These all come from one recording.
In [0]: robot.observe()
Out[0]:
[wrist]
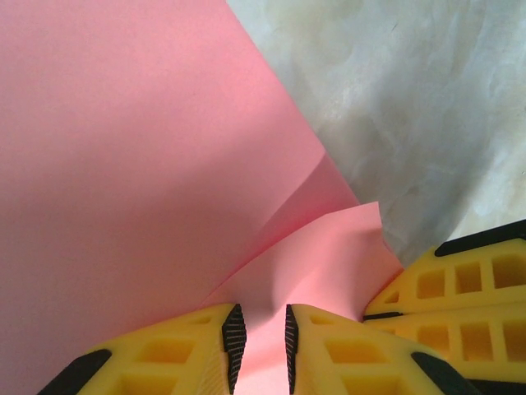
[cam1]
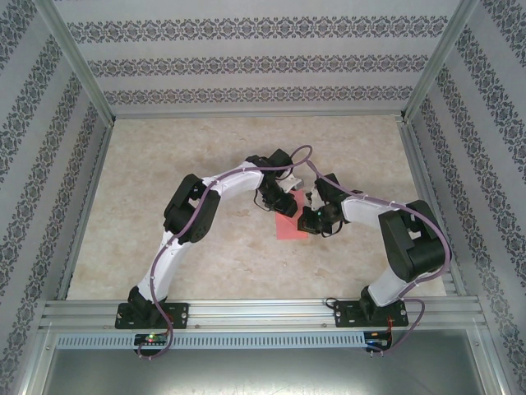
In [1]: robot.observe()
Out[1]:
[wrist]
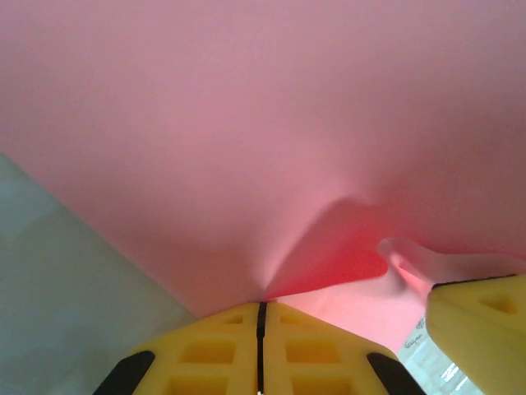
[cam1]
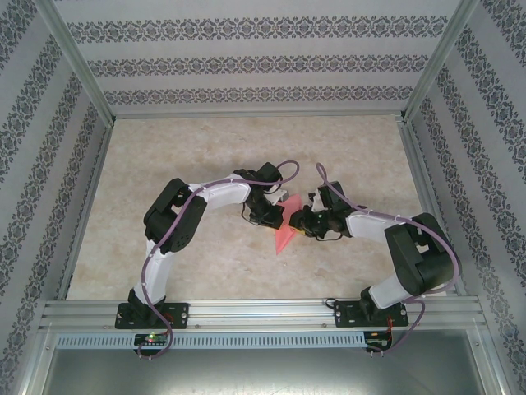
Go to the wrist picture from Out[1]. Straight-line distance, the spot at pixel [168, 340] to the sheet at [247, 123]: 49 mm.
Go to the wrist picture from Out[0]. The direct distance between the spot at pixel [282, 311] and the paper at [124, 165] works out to 65 mm.
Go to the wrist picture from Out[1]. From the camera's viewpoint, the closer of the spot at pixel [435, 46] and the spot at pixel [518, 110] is the spot at pixel [435, 46].
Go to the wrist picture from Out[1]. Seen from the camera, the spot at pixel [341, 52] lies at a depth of 73 mm.
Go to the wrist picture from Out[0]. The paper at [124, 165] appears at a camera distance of 68 mm.
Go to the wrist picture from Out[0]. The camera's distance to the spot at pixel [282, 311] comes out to 101 mm.
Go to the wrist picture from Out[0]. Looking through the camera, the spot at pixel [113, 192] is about 68 mm away.
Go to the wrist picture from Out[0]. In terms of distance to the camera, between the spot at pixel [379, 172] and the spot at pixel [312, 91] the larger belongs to the spot at pixel [379, 172].
